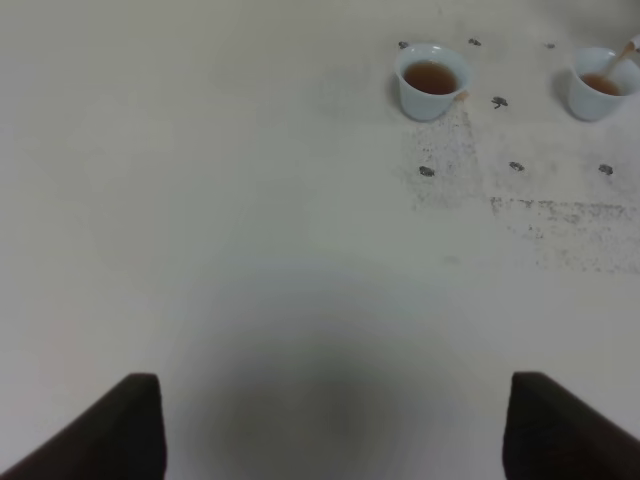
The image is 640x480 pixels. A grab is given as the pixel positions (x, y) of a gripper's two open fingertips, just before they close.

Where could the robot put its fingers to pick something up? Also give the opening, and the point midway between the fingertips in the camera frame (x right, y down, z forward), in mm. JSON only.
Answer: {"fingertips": [[376, 82], [475, 107]], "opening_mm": 80, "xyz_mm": [79, -118, 482]}

